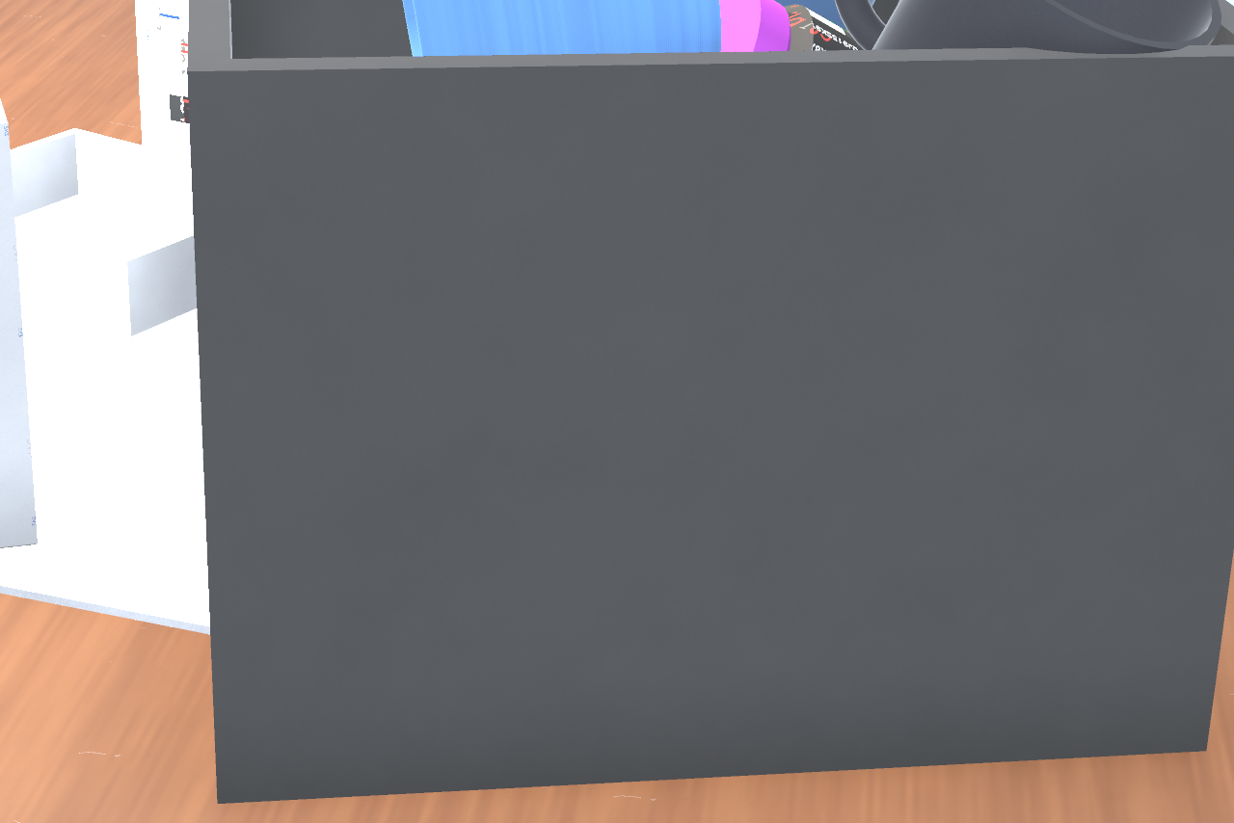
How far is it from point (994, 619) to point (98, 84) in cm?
79.7

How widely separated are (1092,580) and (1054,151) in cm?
13.5

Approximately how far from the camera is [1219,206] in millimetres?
727

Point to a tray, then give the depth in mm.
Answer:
(108, 215), 1210 mm

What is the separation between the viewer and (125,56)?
4.827 ft

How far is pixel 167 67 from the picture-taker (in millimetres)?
1214

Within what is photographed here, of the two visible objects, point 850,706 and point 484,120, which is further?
point 850,706

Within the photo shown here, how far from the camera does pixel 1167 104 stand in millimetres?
712

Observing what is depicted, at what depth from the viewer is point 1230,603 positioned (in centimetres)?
89.6

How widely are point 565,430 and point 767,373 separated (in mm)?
59

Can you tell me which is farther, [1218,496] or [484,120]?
[1218,496]

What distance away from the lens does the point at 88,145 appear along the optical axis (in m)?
1.222

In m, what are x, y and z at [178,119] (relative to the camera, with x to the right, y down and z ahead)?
(-0.205, -0.137, 1.221)

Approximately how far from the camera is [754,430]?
0.734 meters

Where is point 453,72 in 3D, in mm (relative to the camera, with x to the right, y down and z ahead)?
(-43, -88, 680)

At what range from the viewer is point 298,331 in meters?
0.703

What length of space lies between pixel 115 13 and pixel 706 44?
83.0 cm
